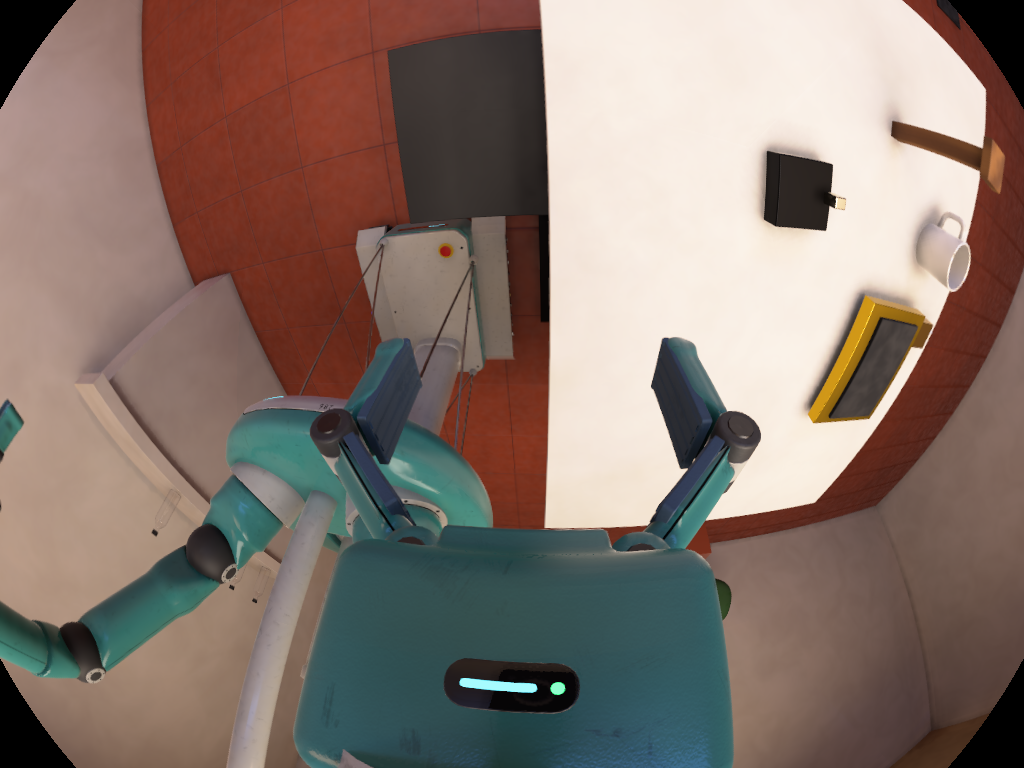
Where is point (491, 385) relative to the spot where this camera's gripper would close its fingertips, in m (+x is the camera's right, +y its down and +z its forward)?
(-0.102, 0.016, 1.450)

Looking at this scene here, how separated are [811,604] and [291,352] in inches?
177.94

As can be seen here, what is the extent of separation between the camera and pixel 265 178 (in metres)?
0.967

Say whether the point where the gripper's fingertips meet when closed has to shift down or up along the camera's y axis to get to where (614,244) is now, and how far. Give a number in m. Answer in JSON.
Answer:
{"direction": "up", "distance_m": 0.153}

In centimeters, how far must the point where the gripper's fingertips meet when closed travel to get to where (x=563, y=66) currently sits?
33.1

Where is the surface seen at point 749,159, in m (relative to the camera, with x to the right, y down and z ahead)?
(0.273, -0.258, 0.278)

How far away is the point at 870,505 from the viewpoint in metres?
2.420

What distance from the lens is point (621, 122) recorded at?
0.281 metres

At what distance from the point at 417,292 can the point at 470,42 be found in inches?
29.90

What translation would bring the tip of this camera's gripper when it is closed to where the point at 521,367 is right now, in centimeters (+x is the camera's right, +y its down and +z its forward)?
(3.2, -6.2, 137.0)

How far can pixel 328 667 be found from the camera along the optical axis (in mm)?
37

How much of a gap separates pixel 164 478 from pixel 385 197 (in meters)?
1.400

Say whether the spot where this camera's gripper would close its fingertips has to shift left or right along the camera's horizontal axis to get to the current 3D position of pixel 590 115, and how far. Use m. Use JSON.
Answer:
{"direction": "right", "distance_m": 0.072}

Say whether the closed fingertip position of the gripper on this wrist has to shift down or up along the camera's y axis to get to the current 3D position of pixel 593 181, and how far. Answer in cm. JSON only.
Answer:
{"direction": "up", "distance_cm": 21.0}

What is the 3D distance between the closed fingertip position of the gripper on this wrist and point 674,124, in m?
0.341

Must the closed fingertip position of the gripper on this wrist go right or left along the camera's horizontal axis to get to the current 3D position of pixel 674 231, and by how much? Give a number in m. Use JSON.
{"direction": "right", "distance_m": 0.182}

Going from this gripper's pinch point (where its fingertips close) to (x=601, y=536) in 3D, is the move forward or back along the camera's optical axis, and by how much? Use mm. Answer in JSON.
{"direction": "back", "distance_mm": 77}

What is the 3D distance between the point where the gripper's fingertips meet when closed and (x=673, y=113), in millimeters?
345

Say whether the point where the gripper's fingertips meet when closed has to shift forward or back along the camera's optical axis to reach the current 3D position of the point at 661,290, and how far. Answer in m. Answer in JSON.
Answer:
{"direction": "forward", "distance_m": 0.270}

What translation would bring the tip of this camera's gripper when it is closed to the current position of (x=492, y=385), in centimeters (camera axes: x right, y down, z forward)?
(-9.8, 1.6, 145.0)
